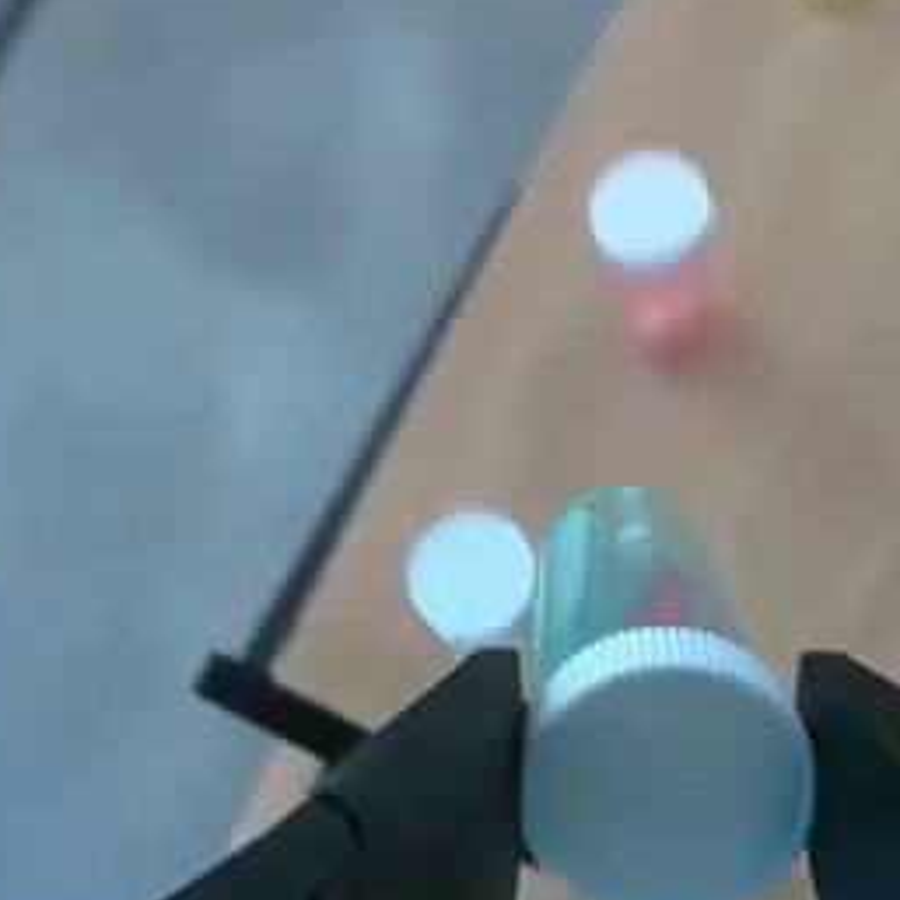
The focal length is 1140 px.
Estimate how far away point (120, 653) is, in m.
1.412
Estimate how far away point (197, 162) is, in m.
1.590
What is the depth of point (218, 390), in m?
1.491
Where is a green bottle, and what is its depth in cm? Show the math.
Location: (649, 702)
Opposite edges: (530, 707), (793, 707)
Span in pixels = 793 − 530 = 263 px
True span ≈ 2.1 cm
Depth = focal length × true span / span in pixels = 1140 × 2.1 / 263 = 9.1 cm
